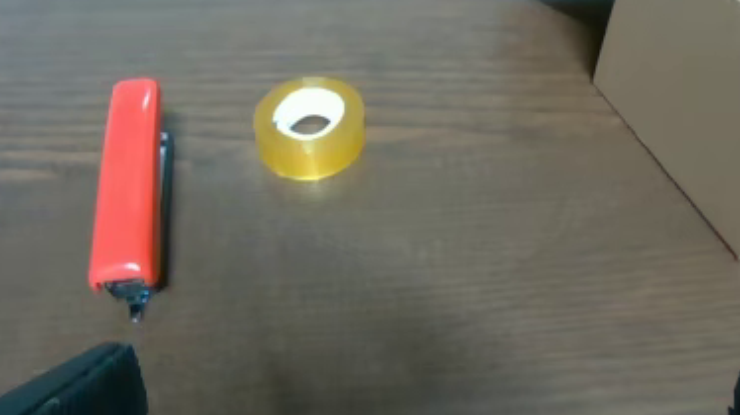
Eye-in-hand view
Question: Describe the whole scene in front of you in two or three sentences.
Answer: A red stapler and a roll of yellowish clear tape with a white core rest on a brown wood-grain surface. The stapler is on the left, with the tape to its right. A plain tan, box-like object stands at the upper right, and dark parts of what is probably your gripper show at the lower edges.

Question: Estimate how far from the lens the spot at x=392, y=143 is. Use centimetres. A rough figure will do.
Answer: 33 centimetres.

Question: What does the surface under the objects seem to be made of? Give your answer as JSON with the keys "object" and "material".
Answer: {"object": "surface", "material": "wood"}

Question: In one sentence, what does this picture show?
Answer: It shows a red stapler and a roll of clear yellowish tape on a brown wood-grain surface, with part of a tan box-like object at the upper right.

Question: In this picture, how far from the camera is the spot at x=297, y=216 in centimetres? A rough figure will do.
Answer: 30 centimetres.

